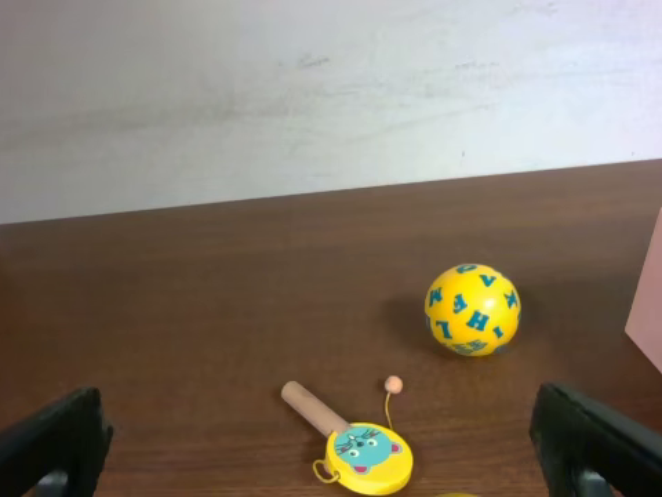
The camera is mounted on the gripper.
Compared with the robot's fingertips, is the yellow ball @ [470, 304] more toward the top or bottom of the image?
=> top
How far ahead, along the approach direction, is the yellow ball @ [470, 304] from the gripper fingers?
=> 18.1 centimeters
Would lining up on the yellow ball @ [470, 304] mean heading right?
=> yes
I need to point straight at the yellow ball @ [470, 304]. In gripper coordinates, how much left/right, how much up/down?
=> right 9.8 centimeters / down 9.2 centimeters
